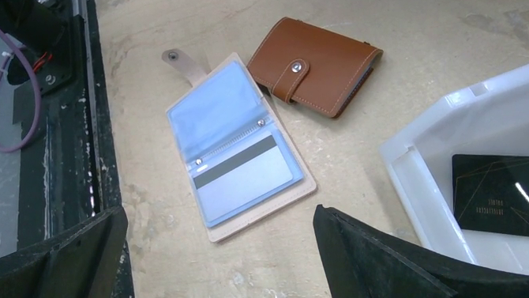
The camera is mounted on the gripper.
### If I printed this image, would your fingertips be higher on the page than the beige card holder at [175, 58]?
no

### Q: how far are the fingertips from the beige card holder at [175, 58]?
25.3 cm

